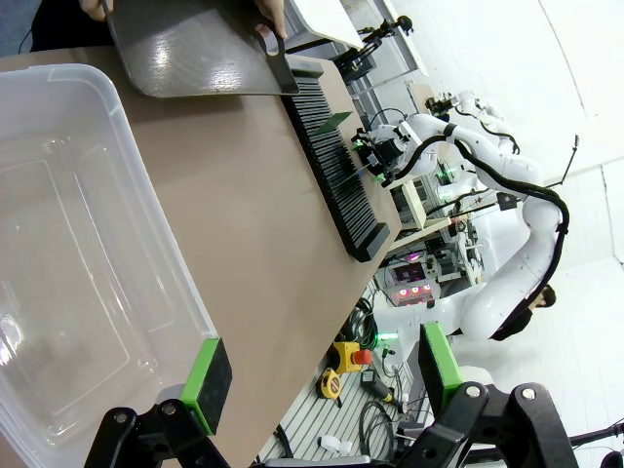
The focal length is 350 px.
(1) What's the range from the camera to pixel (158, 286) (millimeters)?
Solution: I'd estimate 322 mm.
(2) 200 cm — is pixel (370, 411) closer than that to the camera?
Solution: yes
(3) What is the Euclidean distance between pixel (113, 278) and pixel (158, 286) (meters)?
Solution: About 0.060 m, straight-line.
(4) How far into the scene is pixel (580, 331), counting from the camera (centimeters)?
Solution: Maybe 219.8 cm.
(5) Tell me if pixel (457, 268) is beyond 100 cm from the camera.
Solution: yes
